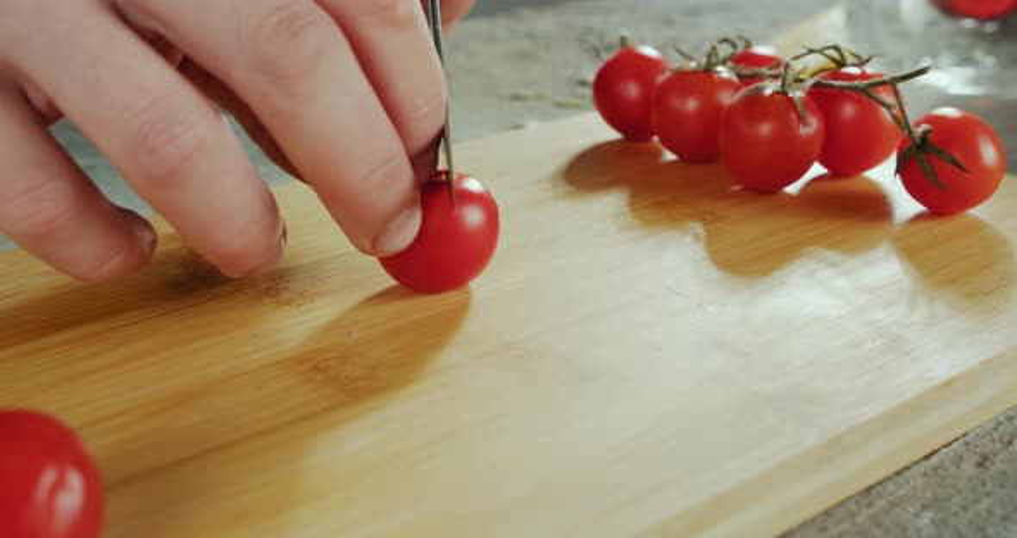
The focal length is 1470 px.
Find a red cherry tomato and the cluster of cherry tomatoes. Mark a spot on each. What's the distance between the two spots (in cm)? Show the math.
Red cherry tomato: pixel (449, 237), depth ≈ 32.3 cm
Cluster of cherry tomatoes: pixel (797, 121), depth ≈ 38.2 cm
Offset in the image plane ≈ 9.4 cm
Depth offset = 38.2 - 32.3 = 5.9 cm
Total distance = √(offset in the image plane² + depth offset²) = √(9.4² + 5.9²) = 11.1 cm
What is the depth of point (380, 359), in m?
0.310
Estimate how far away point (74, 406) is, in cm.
29.9
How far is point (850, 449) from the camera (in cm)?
27.9
